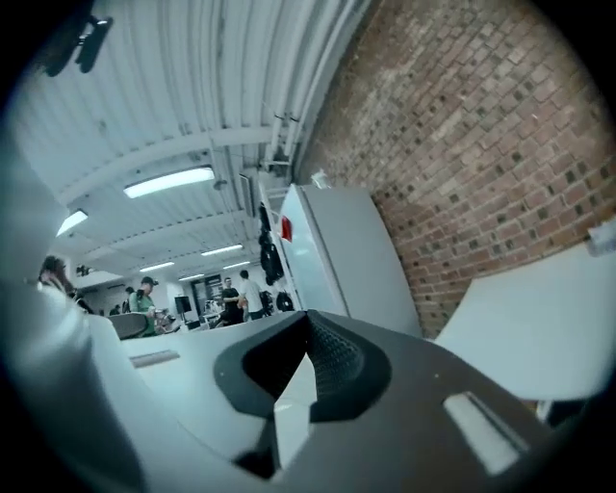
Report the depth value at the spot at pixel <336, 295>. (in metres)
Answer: 0.608 metres, roughly.
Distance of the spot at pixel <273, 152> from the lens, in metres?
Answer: 1.611 metres or so.
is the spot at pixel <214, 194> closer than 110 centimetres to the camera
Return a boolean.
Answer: false
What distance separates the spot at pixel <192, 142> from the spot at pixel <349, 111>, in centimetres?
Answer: Around 174.2 centimetres.
